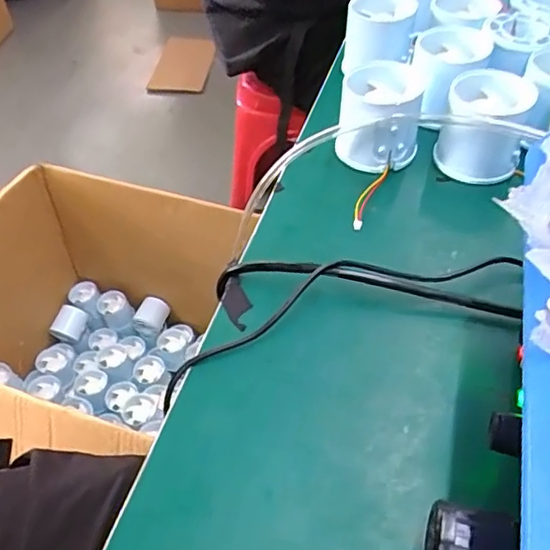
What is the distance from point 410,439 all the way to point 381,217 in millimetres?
152

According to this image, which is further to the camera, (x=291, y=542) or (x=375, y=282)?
(x=375, y=282)

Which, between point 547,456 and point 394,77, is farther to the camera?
point 394,77

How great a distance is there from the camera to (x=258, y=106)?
3.319ft

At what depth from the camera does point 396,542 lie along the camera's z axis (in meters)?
0.235

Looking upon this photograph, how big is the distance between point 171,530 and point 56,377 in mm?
788

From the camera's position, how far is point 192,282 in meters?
1.009

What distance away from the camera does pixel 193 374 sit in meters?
0.292

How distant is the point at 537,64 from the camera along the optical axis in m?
0.393

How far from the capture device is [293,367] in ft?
0.939

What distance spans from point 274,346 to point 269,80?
730 mm

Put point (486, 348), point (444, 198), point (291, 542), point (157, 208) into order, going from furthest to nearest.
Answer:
point (157, 208), point (444, 198), point (486, 348), point (291, 542)

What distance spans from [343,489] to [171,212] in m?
0.682

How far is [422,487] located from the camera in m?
0.251

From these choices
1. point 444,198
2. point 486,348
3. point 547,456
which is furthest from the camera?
point 444,198

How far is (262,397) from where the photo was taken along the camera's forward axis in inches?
10.95

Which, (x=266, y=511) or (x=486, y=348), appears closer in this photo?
(x=266, y=511)

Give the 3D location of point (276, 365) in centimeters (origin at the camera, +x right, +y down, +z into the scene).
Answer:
(0.1, 4.5, 28.9)

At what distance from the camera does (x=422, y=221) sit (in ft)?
1.194

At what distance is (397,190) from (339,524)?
21.9 centimetres

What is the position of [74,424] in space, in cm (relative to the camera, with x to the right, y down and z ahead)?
(-21.2, 15.9, 61.9)

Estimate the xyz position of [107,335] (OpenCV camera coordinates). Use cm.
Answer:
(-30.7, 11.1, 107.1)

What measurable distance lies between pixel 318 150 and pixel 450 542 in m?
0.273
